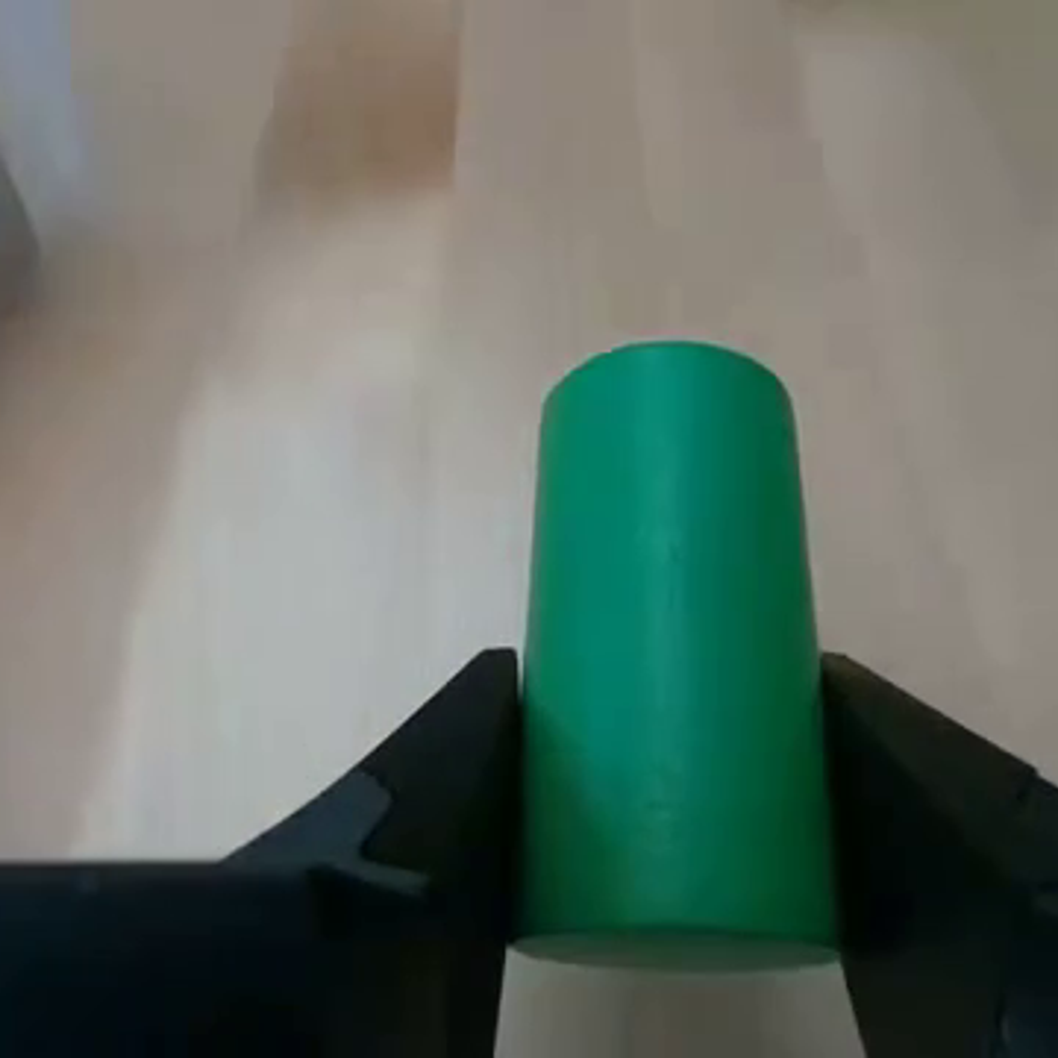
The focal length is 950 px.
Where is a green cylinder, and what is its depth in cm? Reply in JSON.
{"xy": [674, 856], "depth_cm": 7.8}
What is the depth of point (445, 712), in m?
0.088
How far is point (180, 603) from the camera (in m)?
0.158
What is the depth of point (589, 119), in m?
0.243
